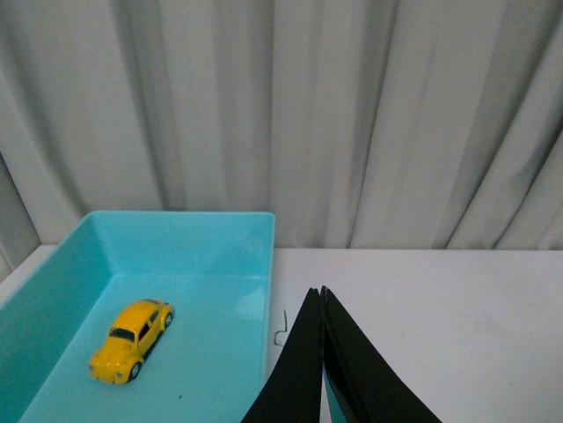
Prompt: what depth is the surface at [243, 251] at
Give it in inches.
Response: about 18.6 inches

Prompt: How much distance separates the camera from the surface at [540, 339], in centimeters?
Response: about 42.1 centimeters

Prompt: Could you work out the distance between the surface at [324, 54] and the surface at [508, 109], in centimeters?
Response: about 24.6 centimeters

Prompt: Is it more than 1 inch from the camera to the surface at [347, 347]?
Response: yes

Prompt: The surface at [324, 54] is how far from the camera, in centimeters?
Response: about 38.9 centimeters

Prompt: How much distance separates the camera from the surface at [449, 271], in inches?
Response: about 20.4 inches

